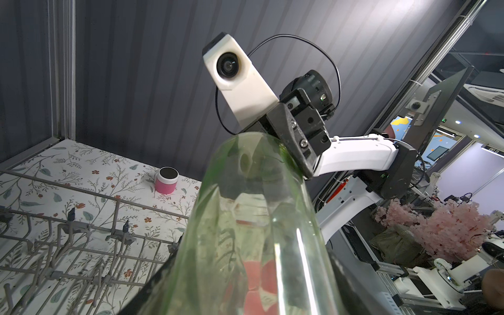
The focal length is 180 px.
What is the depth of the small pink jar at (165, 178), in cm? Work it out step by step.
Physical size ≈ 8.1 cm
Opposite edges: (162, 193), (169, 167)
Size in the image = √((169 − 162)² + (193 − 167)²) = 27 px
Depth = focal length × physical size / size in the image = 180 × 8.1 / 27 = 54.0 cm
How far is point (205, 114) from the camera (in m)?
0.607
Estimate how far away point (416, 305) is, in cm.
65.4
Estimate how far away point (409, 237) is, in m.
2.045
